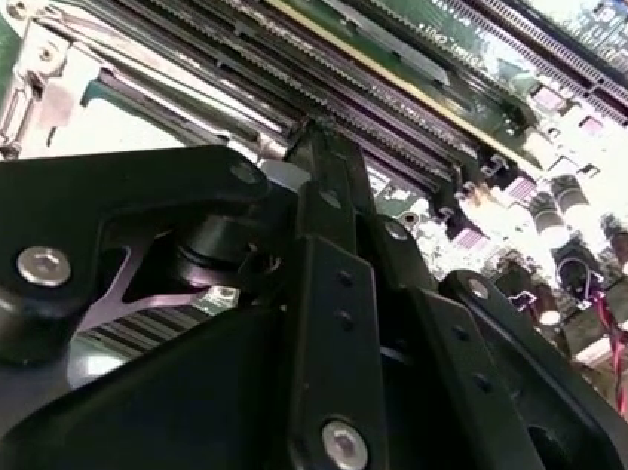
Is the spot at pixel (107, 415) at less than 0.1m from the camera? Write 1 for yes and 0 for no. 1
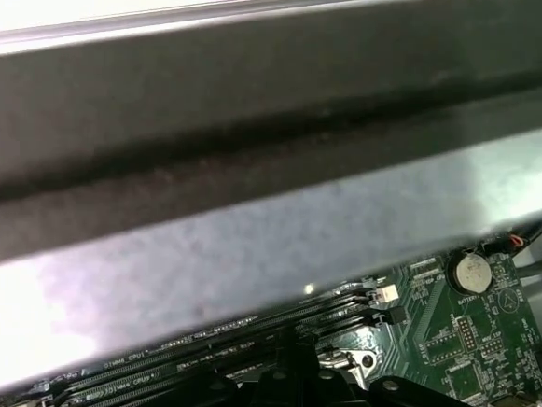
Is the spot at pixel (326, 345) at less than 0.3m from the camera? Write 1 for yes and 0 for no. 1
